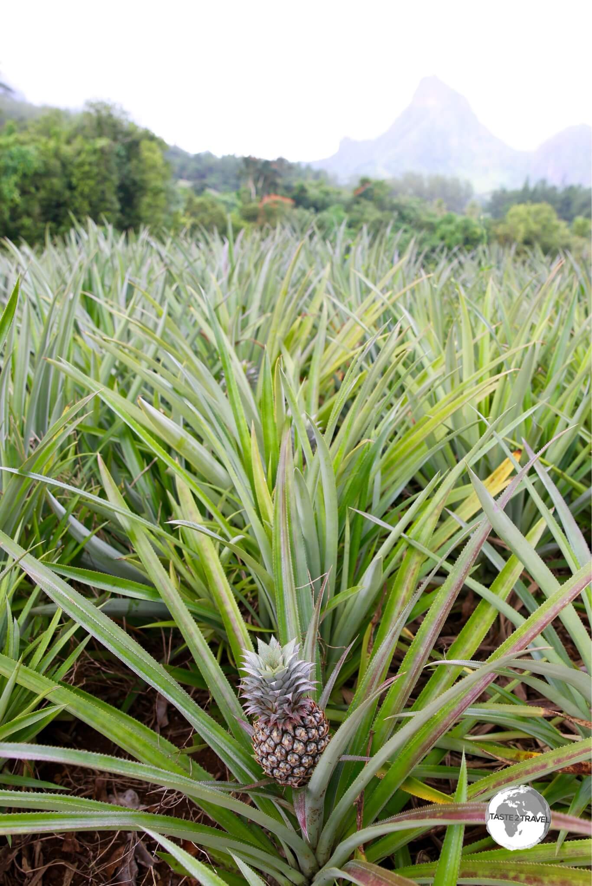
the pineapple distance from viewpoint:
97.2 cm
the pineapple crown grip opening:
11.2 cm
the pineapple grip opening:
10.8 cm
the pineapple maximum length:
22.9 cm
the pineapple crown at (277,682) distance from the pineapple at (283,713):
4.9 cm
